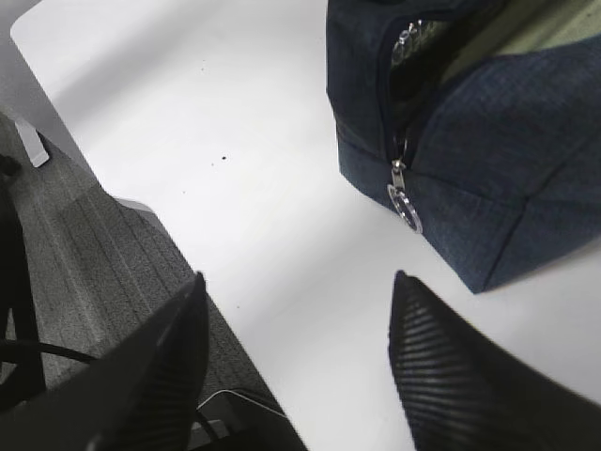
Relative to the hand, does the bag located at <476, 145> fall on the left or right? right
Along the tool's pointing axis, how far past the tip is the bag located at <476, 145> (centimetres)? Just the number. 7.7
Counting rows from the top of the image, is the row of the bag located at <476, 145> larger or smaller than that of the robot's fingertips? smaller
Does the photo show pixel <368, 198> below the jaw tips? no
